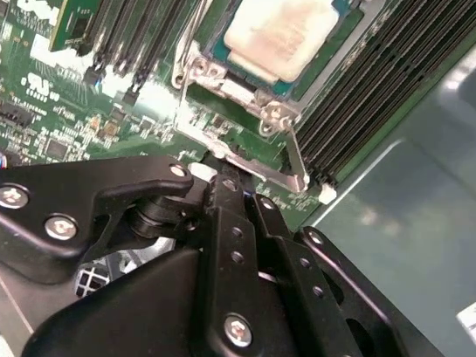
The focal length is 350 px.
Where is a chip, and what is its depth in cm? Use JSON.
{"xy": [282, 22], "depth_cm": 15.9}
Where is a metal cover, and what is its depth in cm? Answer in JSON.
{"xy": [217, 69], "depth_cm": 17.5}
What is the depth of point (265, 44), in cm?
16.5
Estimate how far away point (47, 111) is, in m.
0.193
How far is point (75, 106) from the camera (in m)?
0.191
